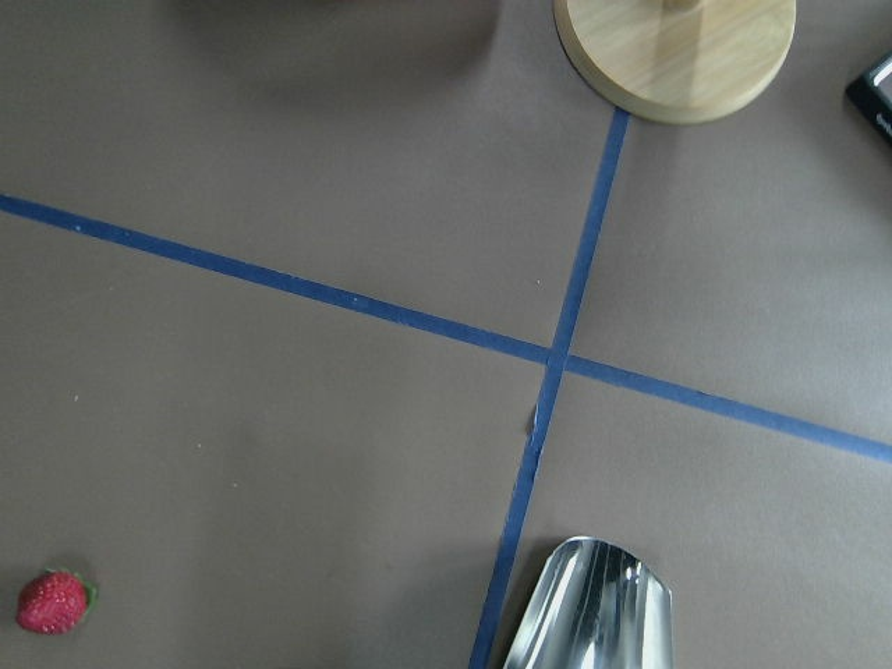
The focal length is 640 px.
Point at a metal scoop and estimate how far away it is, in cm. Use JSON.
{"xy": [600, 612], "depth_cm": 35.1}
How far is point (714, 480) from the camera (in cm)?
37.9
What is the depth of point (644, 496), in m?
0.376
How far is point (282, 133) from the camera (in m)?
0.386
